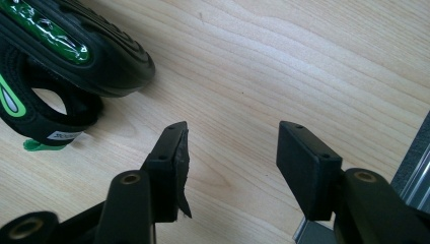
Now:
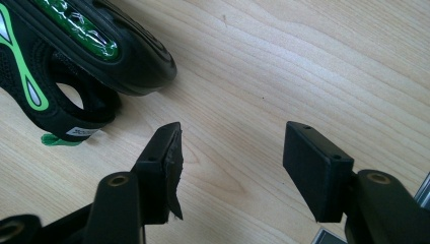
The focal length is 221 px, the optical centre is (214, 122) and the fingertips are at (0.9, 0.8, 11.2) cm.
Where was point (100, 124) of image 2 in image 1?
[82, 127]
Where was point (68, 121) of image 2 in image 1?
[47, 126]
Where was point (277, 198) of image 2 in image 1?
[261, 190]
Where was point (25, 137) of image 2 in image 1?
[9, 144]
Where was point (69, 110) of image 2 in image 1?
[47, 115]
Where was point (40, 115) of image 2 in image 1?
[18, 121]
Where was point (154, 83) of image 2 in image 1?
[131, 84]
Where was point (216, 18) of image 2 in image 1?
[192, 16]
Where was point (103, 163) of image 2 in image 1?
[90, 165]
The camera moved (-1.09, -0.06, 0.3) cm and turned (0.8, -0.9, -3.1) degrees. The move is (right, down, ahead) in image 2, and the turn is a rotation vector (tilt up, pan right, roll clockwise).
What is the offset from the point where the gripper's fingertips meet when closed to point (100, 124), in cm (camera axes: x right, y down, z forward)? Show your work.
In image 1: (82, 127)
Lens distortion: small
Without the rotation = (82, 127) rotated by (-0.8, 0.9, 3.1) degrees = (86, 123)
Disparity in x = 86 - 100 = -14 px
Pixels from centre = 86 - 214 = -128 px
Depth = (focal length * move right - pixels from centre * move ahead) / disparity = (221 * (-1.09) - (-128) * 0.3) / (-14) = (-240.89 - (-38.4)) / (-14) = -202.49 / (-14) = 14.5 cm
Right of the camera = (x - centre x) * depth / focal length = (100 - 214) * 14.5 / 221 = -7.5 cm
Down from the camera = (y - centre y) * depth / focal length = (124 - 122) * 14.5 / 221 = 0.1 cm
Offset = (right, down, depth) - fingertips = (-7.5, 0.1, 14.5) - (0.9, 0.8, 11.2) = (-8.4, -0.7, 3.3) cm
If I closed now, would that point be between the fingertips? no
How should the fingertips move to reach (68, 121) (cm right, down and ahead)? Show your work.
In image 1: (47, 126)
Lens distortion: small
Without the rotation = (47, 126) rotated by (-0.8, 0.9, 3.1) degrees = (52, 120)
Disparity in x = 52 - 68 = -16 px
Pixels from centre = 52 - 214 = -162 px
Depth = (focal length * move right - pixels from centre * move ahead) / disparity = (221 * (-1.09) - (-162) * 0.3) / (-16) = (-240.89 - (-48.6)) / (-16) = -192.29 / (-16) = 12.0 cm
Right of the camera = (x - centre x) * depth / focal length = (68 - 214) * 12.0 / 221 = -7.9 cm
Down from the camera = (y - centre y) * depth / focal length = (121 - 122) * 12.0 / 221 = -0.1 cm
Offset = (right, down, depth) - fingertips = (-7.9, -0.1, 12.0) - (0.9, 0.8, 11.2) = (-8.8, -0.9, 0.8) cm
If I closed now, would that point be between the fingertips? no
